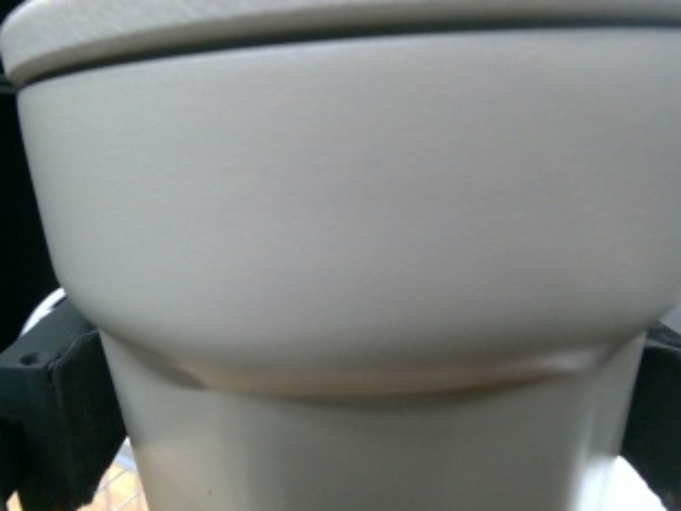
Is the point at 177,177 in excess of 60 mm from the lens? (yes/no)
no
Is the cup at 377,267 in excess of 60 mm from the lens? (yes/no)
no
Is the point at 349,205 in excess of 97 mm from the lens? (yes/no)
no
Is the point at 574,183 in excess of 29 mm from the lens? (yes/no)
yes
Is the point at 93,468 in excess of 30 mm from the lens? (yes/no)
yes
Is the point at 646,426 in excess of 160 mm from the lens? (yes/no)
no
